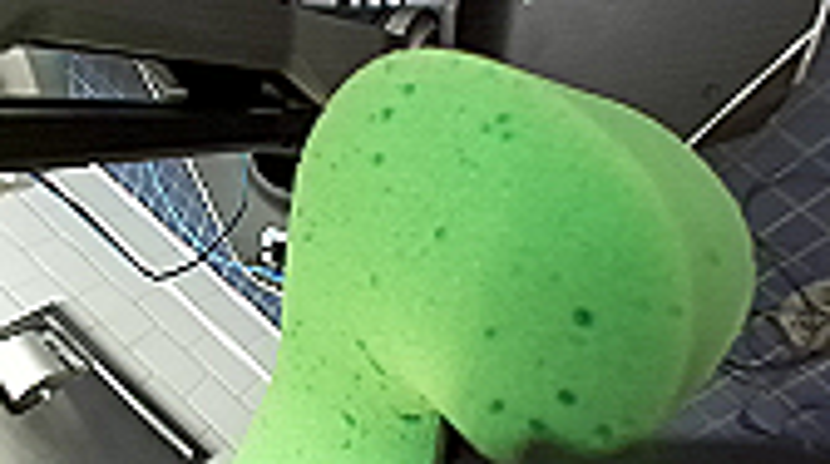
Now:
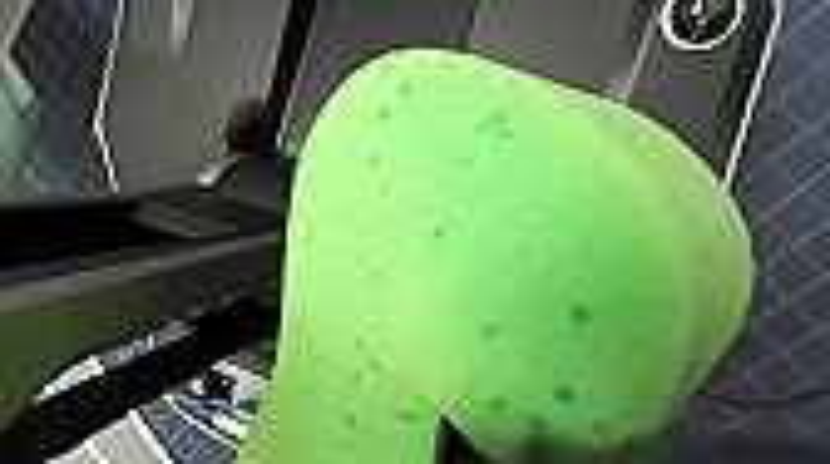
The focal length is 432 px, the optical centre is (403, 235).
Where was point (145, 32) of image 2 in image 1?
out of view
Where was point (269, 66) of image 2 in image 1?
out of view
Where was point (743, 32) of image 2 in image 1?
out of view
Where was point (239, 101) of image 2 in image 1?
out of view
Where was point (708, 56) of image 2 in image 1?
out of view
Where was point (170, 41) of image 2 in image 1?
out of view
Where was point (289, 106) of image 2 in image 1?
out of view
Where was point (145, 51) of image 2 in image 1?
out of view
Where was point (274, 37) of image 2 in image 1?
out of view
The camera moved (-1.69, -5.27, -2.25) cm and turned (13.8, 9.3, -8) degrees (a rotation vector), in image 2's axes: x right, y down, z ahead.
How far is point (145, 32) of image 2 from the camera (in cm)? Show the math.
Same point in image 1: out of view, so can't triangulate
Estimated depth ≈ 49.2 cm
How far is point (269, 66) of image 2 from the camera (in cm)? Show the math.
Same point in image 1: out of view, so can't triangulate
Estimated depth ≈ 44.9 cm
